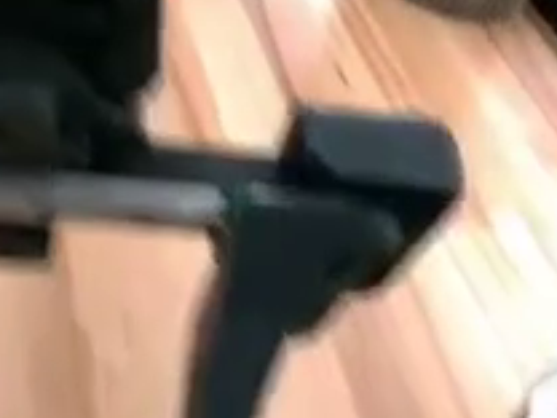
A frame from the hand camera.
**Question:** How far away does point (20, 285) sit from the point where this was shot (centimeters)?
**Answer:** 35.9 centimeters

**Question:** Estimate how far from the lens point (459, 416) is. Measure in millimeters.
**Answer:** 377 millimeters

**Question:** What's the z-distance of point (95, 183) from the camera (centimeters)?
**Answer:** 17.2 centimeters

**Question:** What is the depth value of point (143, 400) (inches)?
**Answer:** 13.2 inches

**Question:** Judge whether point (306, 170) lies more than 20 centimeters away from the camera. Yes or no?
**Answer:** no

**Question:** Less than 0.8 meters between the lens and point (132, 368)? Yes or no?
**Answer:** yes

